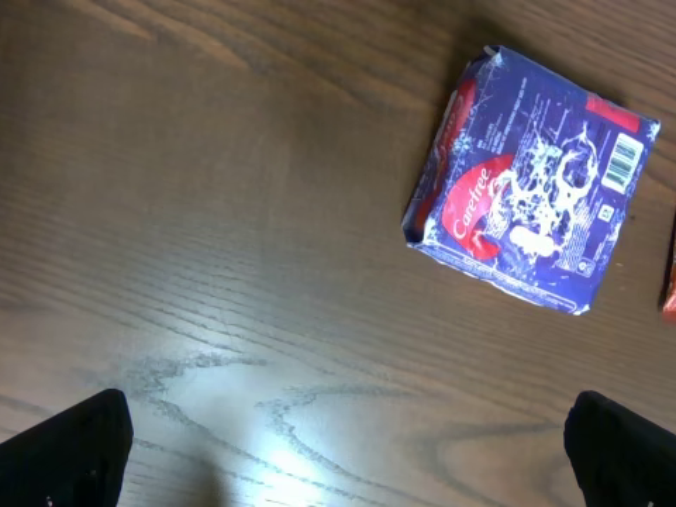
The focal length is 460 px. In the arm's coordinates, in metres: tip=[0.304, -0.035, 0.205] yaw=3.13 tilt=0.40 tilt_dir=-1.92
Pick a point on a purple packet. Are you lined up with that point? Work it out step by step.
Purple packet: at (517, 209)
Going straight down, the gripper lands at: (301, 279)
Error right in the image ~ 0.120 m
Error up in the image ~ 0.048 m
Image right, in the arm's axes = (cos(yaw), sin(yaw)) = (cos(3.13), sin(3.13)) = (-1.000, 0.012)
Image up, in the arm's axes = (-sin(yaw), cos(yaw)) = (-0.012, -1.000)
Move = error right * image right + error up * image up = 0.120 * (-1.000, 0.012) + 0.048 * (-0.012, -1.000) = (-0.121, -0.047) m
Target = tip + move = (0.304, -0.035) + (-0.121, -0.047) = (0.183, -0.082) m
Distance to move = sqrt((-0.121)**2 + (-0.047)**2) = 0.130 m
Lined up (within 0.02 m)? 0.130 >= 0.02, so no
